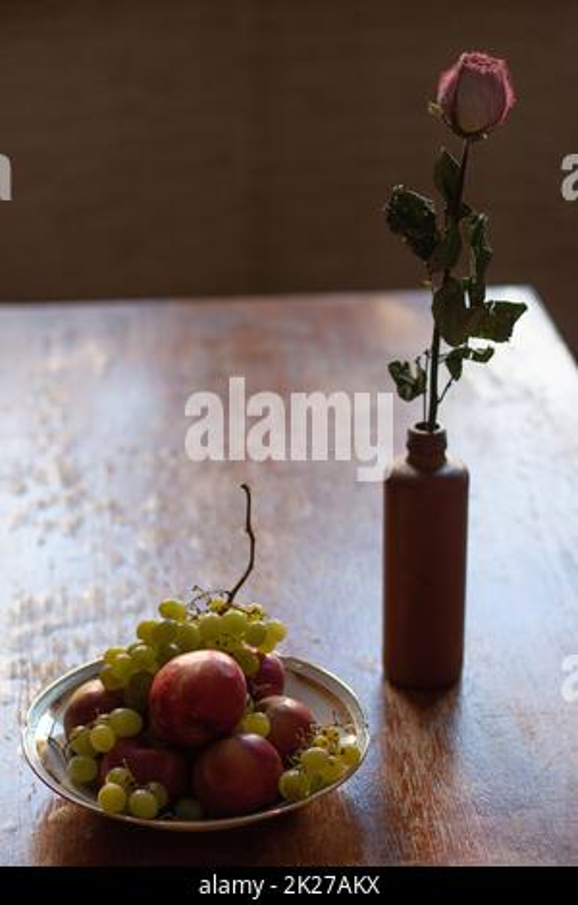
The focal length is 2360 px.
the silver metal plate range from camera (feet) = 6.1
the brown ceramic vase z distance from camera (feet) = 6.2
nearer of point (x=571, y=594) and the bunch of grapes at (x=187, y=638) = bunch of grapes at (x=187, y=638)
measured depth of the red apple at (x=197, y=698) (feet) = 5.4
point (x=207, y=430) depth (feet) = 8.3
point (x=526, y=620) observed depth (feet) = 6.6
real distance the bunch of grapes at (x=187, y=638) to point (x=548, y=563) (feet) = 1.7
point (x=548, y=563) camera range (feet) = 7.0
